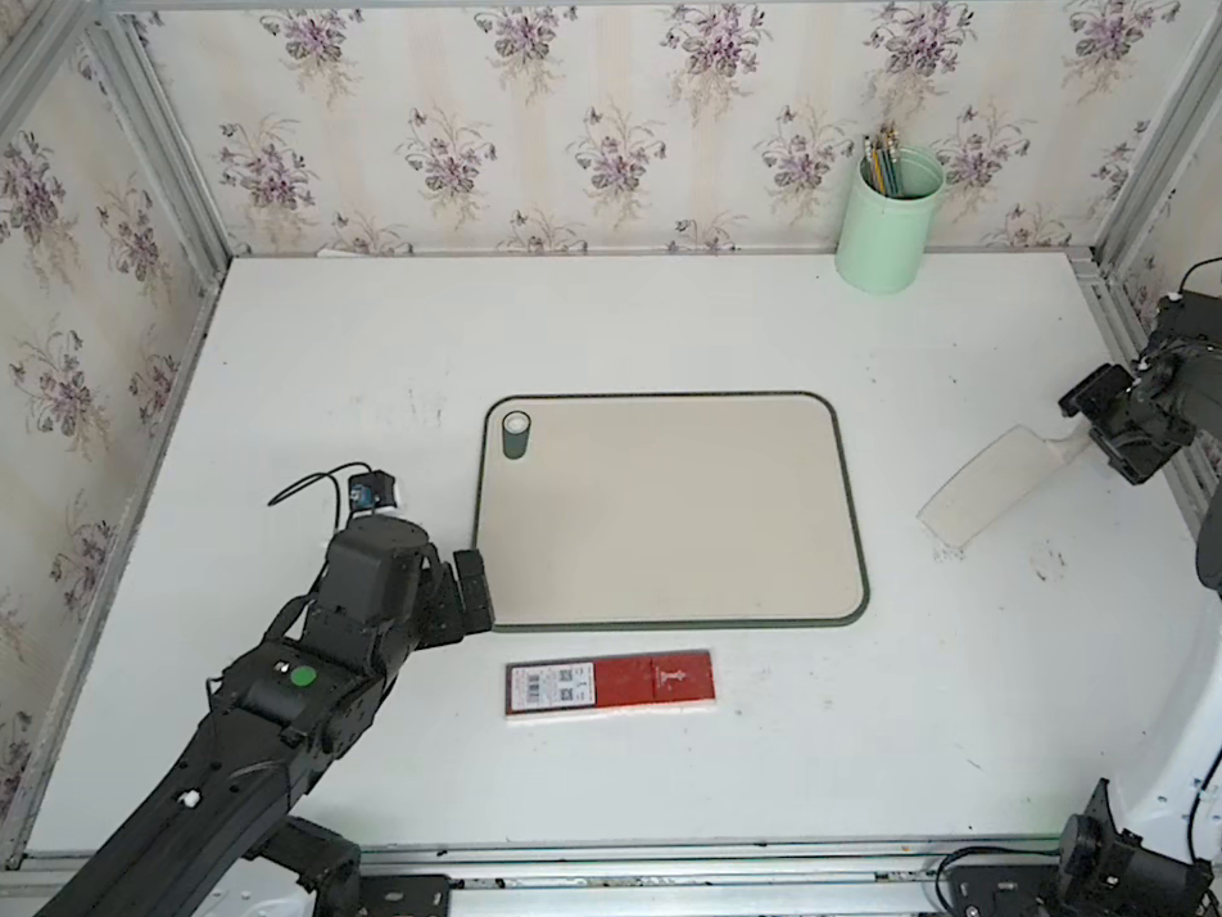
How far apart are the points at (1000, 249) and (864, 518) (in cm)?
50.0
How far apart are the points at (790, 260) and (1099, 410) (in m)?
0.432
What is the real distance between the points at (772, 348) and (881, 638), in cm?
45.6
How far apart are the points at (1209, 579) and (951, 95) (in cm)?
68.5
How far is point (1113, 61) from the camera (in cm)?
107.3
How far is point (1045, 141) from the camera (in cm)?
115.7
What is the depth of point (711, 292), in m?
1.248
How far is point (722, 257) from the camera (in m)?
1.257
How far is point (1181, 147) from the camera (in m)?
1.121
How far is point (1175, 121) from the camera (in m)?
1.107
